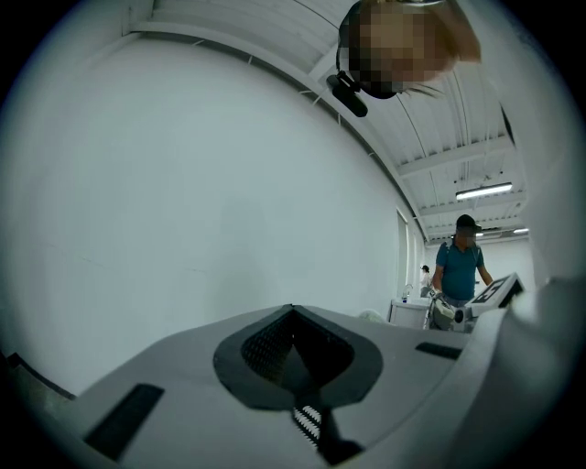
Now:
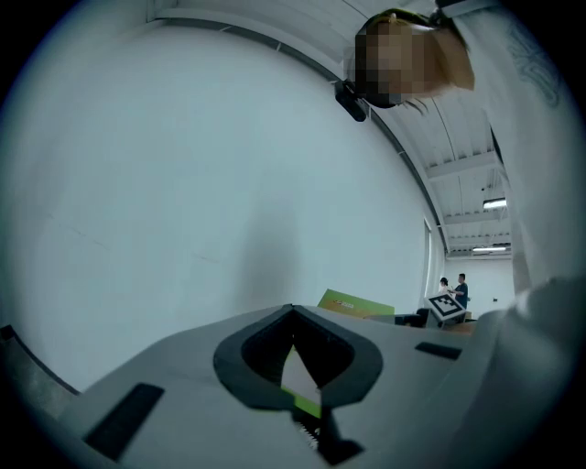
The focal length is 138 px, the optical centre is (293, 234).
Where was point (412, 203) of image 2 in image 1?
[384, 201]
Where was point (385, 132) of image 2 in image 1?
[356, 135]
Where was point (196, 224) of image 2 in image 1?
[186, 245]
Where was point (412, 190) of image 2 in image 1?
[384, 188]
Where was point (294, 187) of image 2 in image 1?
[265, 203]
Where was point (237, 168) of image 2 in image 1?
[215, 192]
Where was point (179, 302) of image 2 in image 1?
[179, 309]
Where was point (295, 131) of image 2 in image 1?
[264, 150]
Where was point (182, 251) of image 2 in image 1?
[177, 267]
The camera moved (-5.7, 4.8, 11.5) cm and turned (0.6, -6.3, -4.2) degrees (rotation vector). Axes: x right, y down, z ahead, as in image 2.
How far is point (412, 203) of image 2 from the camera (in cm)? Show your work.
Match in image 1: (384, 201)
Lens distortion: too large to triangulate
Estimated depth ≈ 138.5 cm
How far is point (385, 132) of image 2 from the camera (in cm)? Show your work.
Match in image 1: (356, 135)
Lens distortion: too large to triangulate
Estimated depth ≈ 124.3 cm
